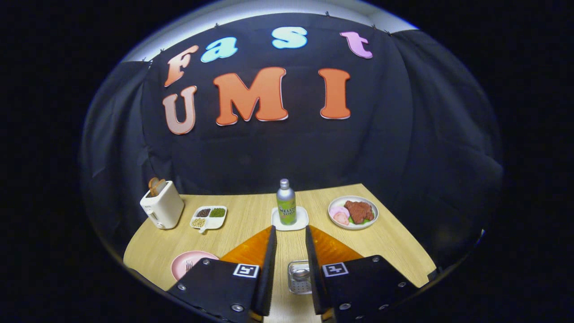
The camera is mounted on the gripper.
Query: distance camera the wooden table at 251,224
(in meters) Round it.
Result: approximately 0.51 m
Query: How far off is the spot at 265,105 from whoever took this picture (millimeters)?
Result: approximately 612 mm
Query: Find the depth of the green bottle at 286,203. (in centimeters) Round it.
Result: approximately 44 cm
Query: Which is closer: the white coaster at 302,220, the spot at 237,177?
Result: the white coaster at 302,220
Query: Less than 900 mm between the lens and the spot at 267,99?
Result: yep
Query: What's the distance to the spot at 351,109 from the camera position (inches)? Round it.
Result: approximately 24 in
